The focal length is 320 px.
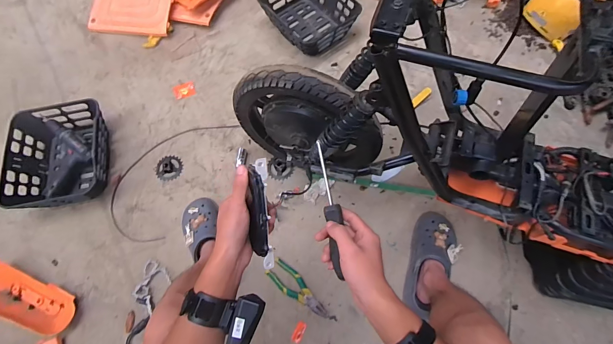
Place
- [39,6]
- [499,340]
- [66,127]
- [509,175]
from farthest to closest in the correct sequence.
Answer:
[39,6] > [66,127] > [509,175] > [499,340]

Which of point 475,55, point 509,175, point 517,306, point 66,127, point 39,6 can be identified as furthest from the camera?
point 39,6

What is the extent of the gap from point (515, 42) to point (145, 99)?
54.61 inches

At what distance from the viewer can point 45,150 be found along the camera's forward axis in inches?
40.97

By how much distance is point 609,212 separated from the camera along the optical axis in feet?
2.187

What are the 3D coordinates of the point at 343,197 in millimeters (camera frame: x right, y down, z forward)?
(114, 80, 981)

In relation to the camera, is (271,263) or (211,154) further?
(211,154)

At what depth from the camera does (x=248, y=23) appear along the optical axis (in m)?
1.247

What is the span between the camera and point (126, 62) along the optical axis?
1186 mm

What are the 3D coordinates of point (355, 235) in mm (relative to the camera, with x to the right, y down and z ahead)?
(70, 92, 459)

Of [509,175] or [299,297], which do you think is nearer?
[509,175]

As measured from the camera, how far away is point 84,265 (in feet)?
3.036

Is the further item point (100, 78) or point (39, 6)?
point (39, 6)

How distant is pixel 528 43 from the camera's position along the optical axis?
3.887 ft

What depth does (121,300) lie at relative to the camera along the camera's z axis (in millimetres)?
871

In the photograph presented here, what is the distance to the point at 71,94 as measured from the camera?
44.72 inches

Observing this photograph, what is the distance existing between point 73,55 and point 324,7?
0.966 m

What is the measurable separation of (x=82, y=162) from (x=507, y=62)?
1499mm

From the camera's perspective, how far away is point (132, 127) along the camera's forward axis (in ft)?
3.563

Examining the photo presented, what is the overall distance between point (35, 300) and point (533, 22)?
1.860 metres

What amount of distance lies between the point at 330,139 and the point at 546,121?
0.896 meters

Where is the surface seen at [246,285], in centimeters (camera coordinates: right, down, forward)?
(-16.4, 30.9, 87.0)

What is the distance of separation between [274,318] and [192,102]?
2.496ft
